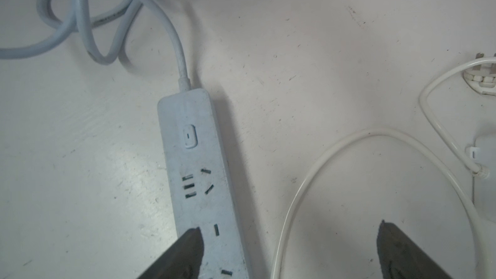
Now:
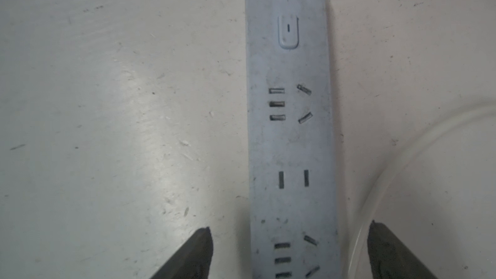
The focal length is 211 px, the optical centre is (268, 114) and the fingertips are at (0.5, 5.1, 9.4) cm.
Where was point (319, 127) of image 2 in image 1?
[220, 192]
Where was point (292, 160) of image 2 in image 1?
[205, 220]
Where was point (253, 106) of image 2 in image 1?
[173, 192]
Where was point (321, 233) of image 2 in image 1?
[232, 265]
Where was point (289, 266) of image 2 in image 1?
out of view
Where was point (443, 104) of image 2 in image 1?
[325, 141]
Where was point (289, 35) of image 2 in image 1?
[189, 140]
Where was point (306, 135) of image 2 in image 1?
[211, 201]
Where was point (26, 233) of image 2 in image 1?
out of view
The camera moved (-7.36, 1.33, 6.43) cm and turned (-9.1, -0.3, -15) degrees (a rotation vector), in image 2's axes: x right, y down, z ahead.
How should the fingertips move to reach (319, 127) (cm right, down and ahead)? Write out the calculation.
In image 1: (220, 192)
Lens distortion: small
Without the rotation = (220, 192) rotated by (9.1, 0.3, 15) degrees = (209, 142)
Disparity in x = 209 − 319 = -110 px
Pixels from centre = 209 − 268 = -59 px
Depth = (focal length × move right − pixels from centre × move ahead) ÷ disparity = (211 × (-7.36) − (-59) × 6.43) ÷ (-110) = (-1552.96 − (-379.37)) ÷ (-110) = -1173.59 ÷ (-110) = 10.7 cm
Right of the camera = (x − centre x) × depth ÷ focal length = (319 − 268) × 10.7 ÷ 211 = 2.6 cm
Down from the camera = (y − centre y) × depth ÷ focal length = (127 − 114) × 10.7 ÷ 211 = 0.7 cm
Offset = (right, down, depth) − fingertips = (2.6, 0.7, 10.7) − (0.5, 5.1, 9.4) = (2.1, -4.4, 1.3) cm
Between the fingers? no
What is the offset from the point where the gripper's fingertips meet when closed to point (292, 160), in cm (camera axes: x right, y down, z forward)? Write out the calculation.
In image 1: (205, 220)
Lens distortion: small
Without the rotation = (205, 220) rotated by (9.1, 0.3, 15) degrees = (190, 163)
Disparity in x = 190 − 292 = -102 px
Pixels from centre = 190 − 268 = -78 px
Depth = (focal length × move right − pixels from centre × move ahead) ÷ disparity = (211 × (-7.36) − (-78) × 6.43) ÷ (-102) = (-1552.96 − (-501.54)) ÷ (-102) = -1051.42 ÷ (-102) = 10.3 cm
Right of the camera = (x − centre x) × depth ÷ focal length = (292 − 268) × 10.3 ÷ 211 = 1.2 cm
Down from the camera = (y − centre y) × depth ÷ focal length = (160 − 114) × 10.3 ÷ 211 = 2.2 cm
Offset = (right, down, depth) − fingertips = (1.2, 2.2, 10.3) − (0.5, 5.1, 9.4) = (0.7, -2.9, 0.9) cm
Between the fingers? no
